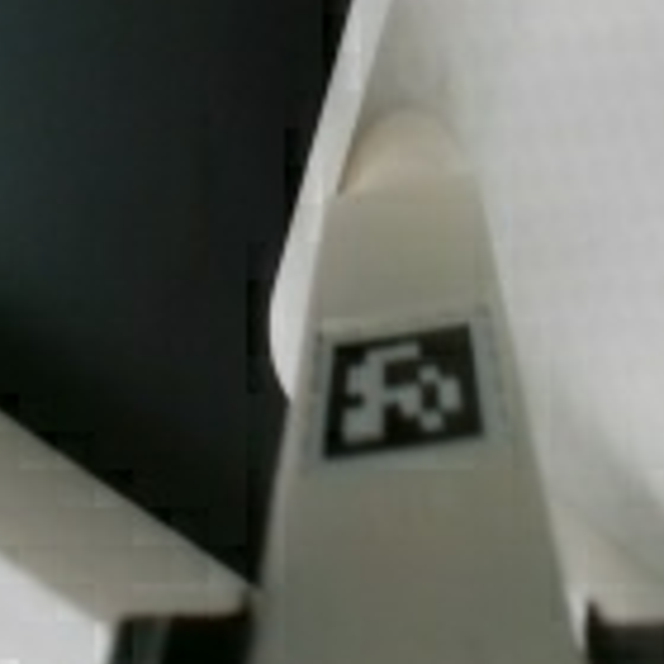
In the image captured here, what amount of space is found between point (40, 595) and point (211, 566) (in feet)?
0.17

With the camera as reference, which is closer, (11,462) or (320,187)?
(320,187)

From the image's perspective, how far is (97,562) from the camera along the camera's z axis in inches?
7.00

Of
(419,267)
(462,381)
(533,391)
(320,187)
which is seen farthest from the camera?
(533,391)

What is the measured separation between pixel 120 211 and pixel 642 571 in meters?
0.15

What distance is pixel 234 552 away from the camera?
0.21 meters

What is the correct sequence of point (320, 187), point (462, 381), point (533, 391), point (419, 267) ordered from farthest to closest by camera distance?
point (533, 391) > point (320, 187) > point (419, 267) > point (462, 381)

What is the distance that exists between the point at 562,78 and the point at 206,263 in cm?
9.1

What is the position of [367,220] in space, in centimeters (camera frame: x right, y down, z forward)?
(0.6, -1.1, 12.5)

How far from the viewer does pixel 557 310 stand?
0.605 feet

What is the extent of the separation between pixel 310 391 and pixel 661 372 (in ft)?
0.41

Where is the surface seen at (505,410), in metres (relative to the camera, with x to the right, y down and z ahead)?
(0.020, 0.005, 0.085)

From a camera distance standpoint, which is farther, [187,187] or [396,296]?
[187,187]

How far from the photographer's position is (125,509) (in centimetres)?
20.9

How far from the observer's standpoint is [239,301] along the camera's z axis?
19.4 cm

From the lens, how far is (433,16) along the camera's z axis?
0.17 metres

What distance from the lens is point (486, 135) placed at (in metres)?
0.18

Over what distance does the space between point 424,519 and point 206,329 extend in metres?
0.13

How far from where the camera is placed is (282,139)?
183 millimetres

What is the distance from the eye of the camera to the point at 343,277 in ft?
0.37

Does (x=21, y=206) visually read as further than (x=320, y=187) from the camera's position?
Yes

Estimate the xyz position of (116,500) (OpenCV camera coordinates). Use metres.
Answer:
(-0.058, 0.026, 0.208)

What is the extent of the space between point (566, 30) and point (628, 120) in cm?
1.9
